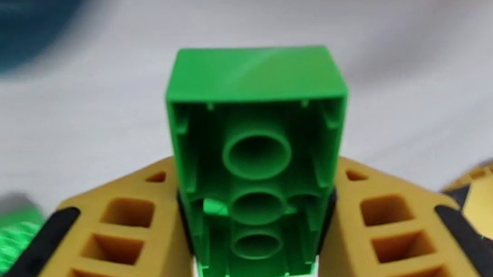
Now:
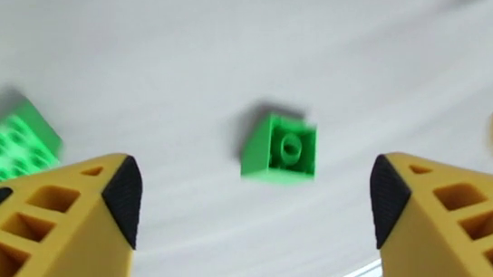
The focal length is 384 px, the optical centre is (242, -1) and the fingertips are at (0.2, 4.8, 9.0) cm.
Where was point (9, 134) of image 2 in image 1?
[21, 234]
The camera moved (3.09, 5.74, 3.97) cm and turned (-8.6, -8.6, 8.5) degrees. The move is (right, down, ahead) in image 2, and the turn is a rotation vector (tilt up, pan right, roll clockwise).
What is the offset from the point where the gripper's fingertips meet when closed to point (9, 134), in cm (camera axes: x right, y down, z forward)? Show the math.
Same point in image 1: (21, 234)
Lens distortion: too large to triangulate
Depth by eye ≈ 14.6 cm
Right of the camera ≈ -11.1 cm
Down from the camera ≈ 6.4 cm
Offset = (right, down, depth) − fingertips = (-11.1, 6.4, 14.6) − (0.2, 4.8, 9.0) = (-11.3, 1.6, 5.6) cm
If I closed now, would that point be between the fingertips? no
